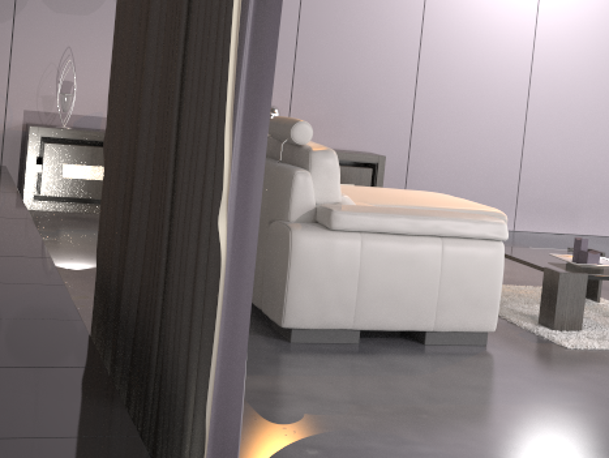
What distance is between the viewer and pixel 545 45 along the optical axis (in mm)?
9290

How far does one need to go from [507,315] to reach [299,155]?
1.37 m

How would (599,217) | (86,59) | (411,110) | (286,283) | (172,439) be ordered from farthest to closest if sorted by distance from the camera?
1. (599,217)
2. (411,110)
3. (86,59)
4. (286,283)
5. (172,439)

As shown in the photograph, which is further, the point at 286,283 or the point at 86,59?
the point at 86,59

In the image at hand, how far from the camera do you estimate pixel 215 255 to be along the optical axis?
2.41 meters

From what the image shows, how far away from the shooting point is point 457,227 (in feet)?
15.3

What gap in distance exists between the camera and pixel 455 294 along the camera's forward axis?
15.4 feet

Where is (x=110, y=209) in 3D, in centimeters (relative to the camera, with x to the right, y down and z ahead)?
(-64, -7, 397)

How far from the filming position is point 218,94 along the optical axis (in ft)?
8.15

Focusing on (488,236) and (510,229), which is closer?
(488,236)

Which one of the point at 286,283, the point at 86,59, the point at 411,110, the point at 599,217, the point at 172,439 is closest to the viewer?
the point at 172,439

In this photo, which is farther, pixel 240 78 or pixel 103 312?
pixel 103 312

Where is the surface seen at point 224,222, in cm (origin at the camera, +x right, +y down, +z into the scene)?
(-16, -1, 236)

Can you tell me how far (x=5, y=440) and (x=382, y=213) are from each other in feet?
8.45

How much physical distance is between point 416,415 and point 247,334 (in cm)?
98

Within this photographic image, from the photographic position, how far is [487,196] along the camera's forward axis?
9.33 meters

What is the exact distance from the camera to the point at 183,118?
2.84 meters

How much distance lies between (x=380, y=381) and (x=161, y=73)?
1441 mm

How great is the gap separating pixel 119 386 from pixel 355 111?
566 centimetres

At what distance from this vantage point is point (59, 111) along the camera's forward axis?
8037 millimetres

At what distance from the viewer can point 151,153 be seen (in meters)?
3.32

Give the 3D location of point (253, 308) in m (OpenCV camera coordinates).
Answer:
(-0.22, 0.35, 5.20)

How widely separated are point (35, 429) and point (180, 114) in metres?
1.00
